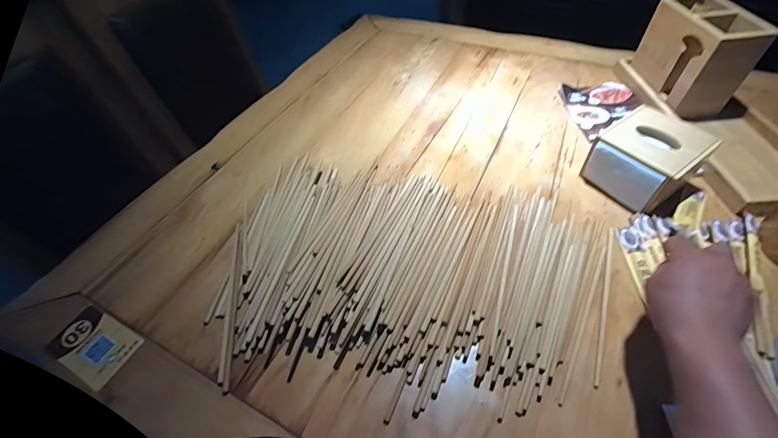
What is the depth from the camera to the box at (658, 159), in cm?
55.1
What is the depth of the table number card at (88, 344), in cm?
45.3
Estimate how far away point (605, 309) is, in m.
0.454
